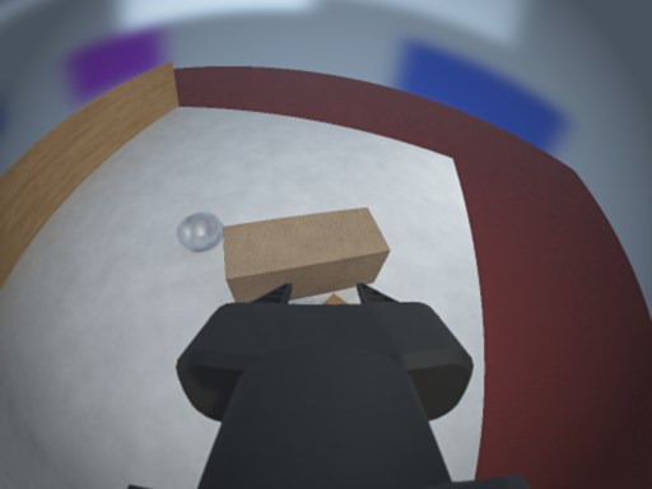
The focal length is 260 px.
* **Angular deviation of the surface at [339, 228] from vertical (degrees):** 90
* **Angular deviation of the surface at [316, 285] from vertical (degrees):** 0
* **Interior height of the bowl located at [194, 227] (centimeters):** 3.8
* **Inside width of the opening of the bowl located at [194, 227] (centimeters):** 8.1
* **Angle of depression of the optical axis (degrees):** 51
